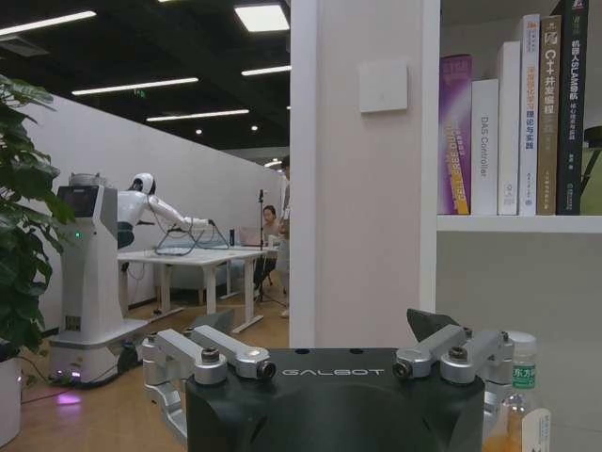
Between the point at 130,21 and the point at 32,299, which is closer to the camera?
the point at 32,299

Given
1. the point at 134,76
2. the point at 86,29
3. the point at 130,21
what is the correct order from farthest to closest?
the point at 134,76 → the point at 86,29 → the point at 130,21

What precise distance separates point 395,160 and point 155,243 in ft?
13.42

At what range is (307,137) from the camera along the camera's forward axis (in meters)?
0.71

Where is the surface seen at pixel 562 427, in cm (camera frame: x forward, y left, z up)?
(60.0, -43.2, -32.5)

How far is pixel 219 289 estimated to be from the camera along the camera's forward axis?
4842 millimetres

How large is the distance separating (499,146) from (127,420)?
7.167 ft

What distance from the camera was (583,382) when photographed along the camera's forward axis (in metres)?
0.59

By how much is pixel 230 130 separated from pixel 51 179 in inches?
211.13

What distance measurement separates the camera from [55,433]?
184.0 cm

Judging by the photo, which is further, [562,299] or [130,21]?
[130,21]

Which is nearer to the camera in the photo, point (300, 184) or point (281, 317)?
point (300, 184)

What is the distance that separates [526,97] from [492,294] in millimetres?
330

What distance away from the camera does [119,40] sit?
19.105 feet

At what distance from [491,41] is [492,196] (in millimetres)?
322

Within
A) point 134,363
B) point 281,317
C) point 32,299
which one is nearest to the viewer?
point 32,299

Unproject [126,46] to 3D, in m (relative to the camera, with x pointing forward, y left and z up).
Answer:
(6.032, 2.842, 3.010)

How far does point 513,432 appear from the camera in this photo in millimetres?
414

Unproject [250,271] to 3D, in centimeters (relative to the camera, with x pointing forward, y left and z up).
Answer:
(351.3, 46.8, -39.6)

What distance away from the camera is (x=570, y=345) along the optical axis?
0.59 m

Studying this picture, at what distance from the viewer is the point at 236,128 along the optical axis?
268.93 inches

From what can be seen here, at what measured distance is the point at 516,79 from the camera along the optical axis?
0.44 m

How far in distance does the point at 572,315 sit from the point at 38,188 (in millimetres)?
2020
